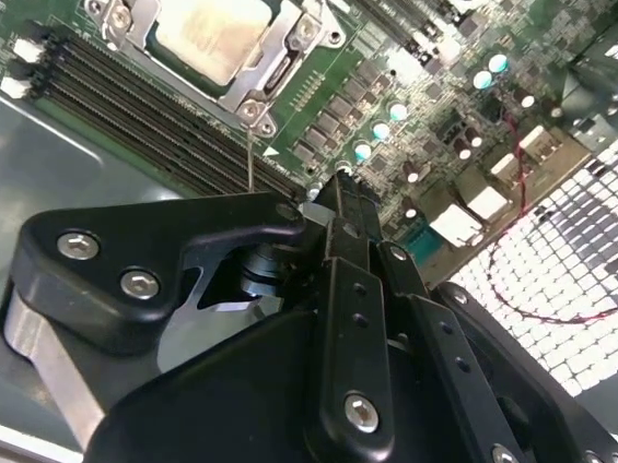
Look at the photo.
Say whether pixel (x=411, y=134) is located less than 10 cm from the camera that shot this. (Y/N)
N

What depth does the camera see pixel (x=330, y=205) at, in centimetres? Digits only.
14.4

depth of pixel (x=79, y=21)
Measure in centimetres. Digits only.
19.8

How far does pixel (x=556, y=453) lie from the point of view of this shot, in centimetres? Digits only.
8.0

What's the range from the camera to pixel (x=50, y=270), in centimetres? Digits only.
6.5

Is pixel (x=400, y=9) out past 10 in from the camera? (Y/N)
N

